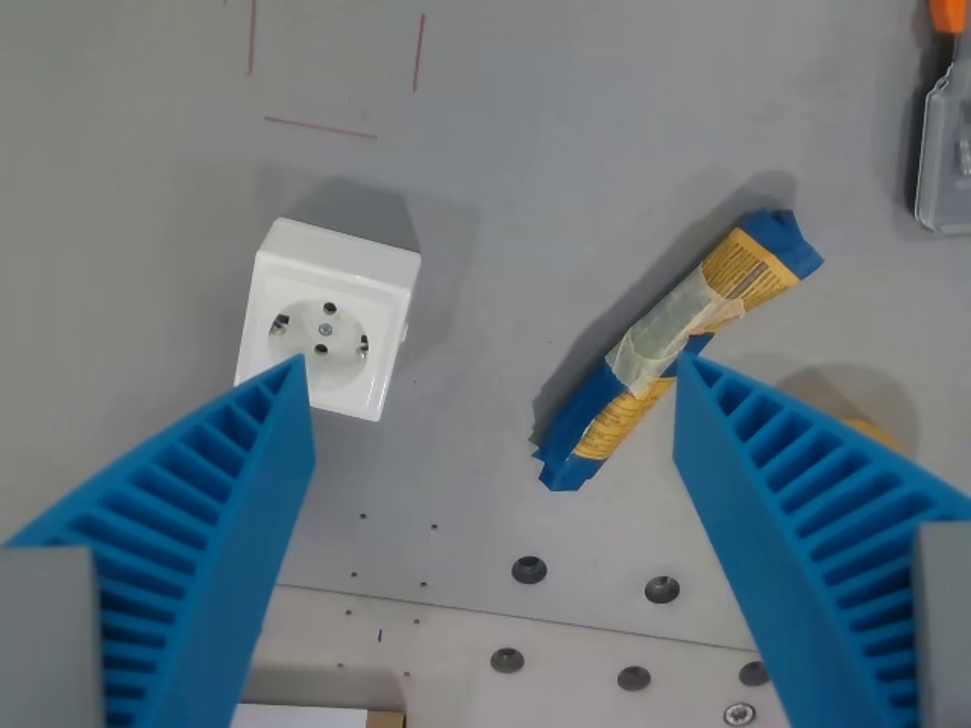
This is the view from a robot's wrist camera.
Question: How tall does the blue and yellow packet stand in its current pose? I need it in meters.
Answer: 0.038 metres

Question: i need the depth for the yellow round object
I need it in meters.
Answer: 0.430 metres

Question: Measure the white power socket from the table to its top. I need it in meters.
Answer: 0.051 metres

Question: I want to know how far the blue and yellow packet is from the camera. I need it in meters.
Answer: 0.365 metres

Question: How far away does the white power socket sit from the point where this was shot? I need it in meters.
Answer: 0.354 metres

